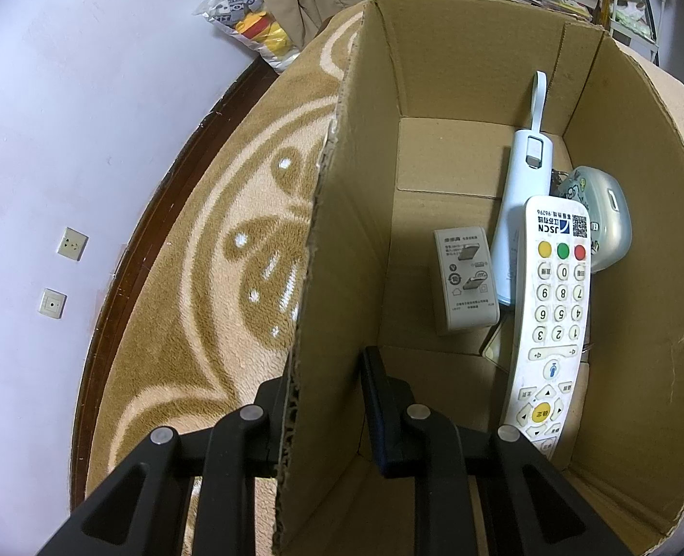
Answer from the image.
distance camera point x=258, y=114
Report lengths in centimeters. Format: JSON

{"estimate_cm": 28.3}

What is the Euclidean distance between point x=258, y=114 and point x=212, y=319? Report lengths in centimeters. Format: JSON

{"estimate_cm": 22.2}

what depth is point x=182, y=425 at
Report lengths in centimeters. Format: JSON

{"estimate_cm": 19.8}

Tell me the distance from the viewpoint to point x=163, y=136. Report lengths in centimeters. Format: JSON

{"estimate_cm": 78.6}

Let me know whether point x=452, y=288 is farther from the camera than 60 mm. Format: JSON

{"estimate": true}

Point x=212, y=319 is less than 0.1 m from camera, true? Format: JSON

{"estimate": false}

